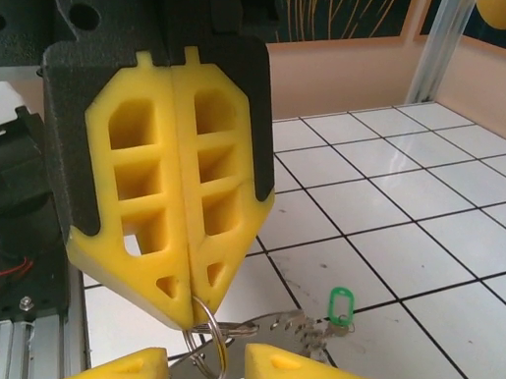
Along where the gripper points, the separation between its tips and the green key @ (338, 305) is 23.2 centimeters.
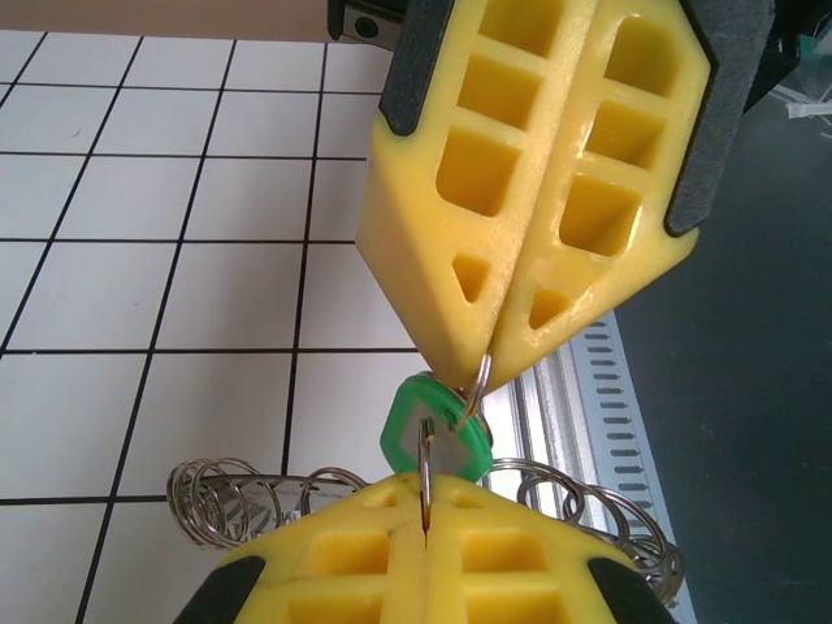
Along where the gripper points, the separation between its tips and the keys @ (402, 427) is 2.1 centimeters.
